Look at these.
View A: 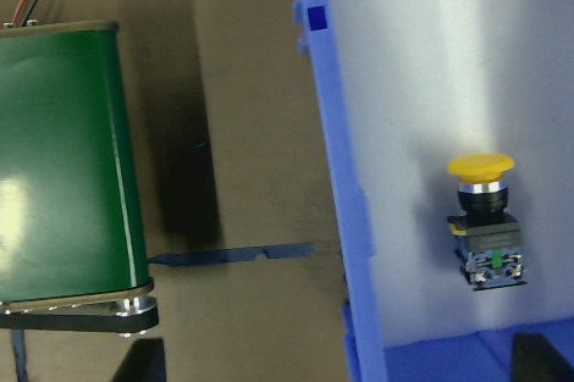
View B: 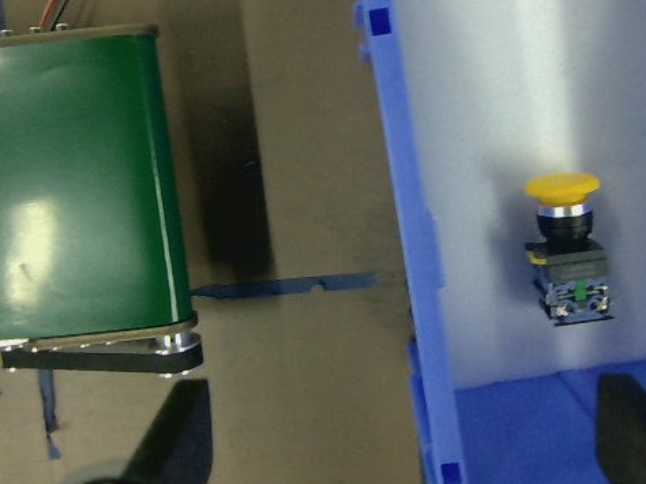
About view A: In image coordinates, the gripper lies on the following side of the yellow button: left.
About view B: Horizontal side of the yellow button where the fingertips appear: left
